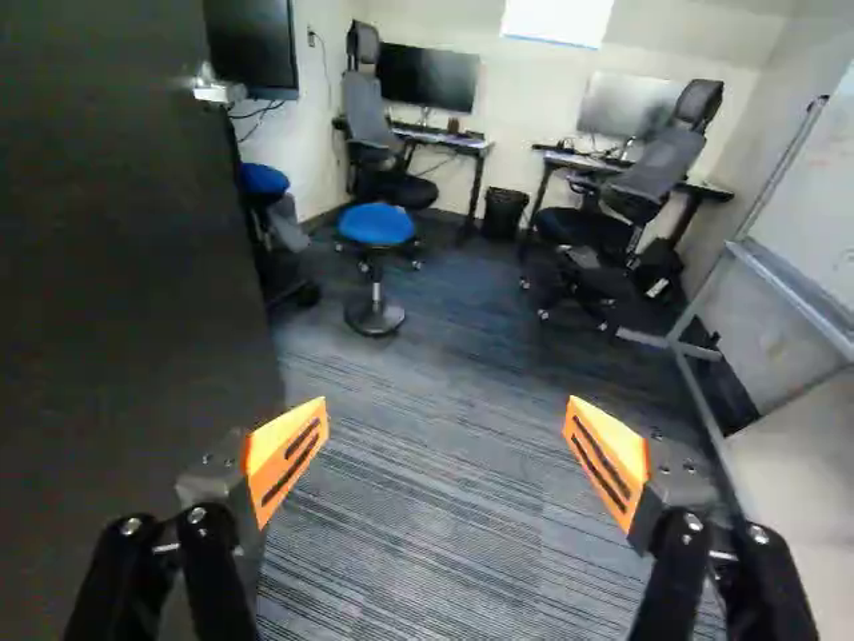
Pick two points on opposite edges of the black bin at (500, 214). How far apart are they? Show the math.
Real size ≈ 30.5 cm
Edge pixels: (485, 212), (519, 217)
Size in pixels = √((519 − 485)² + (217 − 212)²) = 34 px
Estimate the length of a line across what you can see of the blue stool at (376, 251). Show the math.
Real size ≈ 60.9 cm
Edge pixels: (376, 203), (376, 337)
Size in pixels = 337 − 203 = 134 px
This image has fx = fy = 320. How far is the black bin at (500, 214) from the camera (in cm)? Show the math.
Depth = focal length × real size ÷ size in pixels = 320 × 30.5 ÷ 34 = 287.1 cm
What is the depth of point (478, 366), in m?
1.537
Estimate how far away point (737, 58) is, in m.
2.004
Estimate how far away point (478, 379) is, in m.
1.465
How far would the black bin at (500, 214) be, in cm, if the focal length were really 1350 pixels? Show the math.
Depth = focal length × real size ÷ size in pixels = 1350 × 30.5 ÷ 34 = 1211.0 cm
